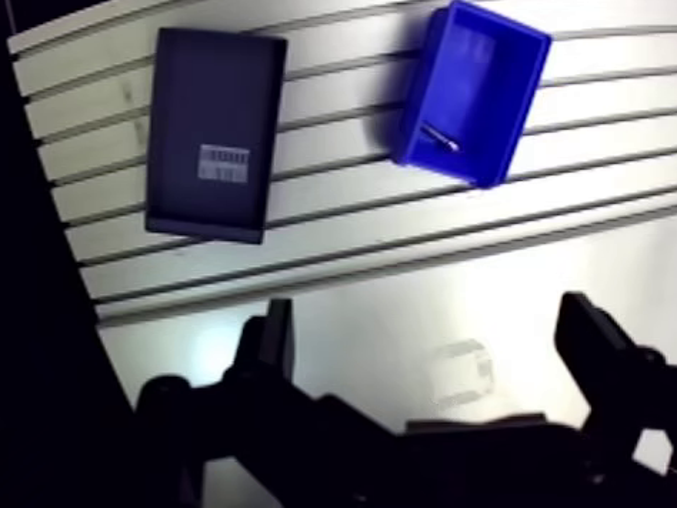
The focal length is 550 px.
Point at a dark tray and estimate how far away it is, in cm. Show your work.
Pixel: (219, 69)
Edge pixels: (150, 127), (274, 141)
Apparent size = √((274 − 150)² + (141 − 127)²) = 125 px
True size ≈ 12.6 cm
Depth = focal length × true size ÷ apparent size = 550 × 12.6 ÷ 125 = 55.4 cm
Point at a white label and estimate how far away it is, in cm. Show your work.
Pixel: (223, 160)
Edge pixels: (198, 160), (248, 167)
Apparent size = √((248 − 198)² + (167 − 160)²) = 50 px
True size ≈ 5.2 cm
Depth = focal length × true size ÷ apparent size = 550 × 5.2 ÷ 50 = 57.2 cm
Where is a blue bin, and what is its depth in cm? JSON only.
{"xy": [476, 80], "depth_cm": 53.4}
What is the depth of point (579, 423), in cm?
70.6
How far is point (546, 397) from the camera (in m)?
0.68
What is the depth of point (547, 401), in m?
0.69
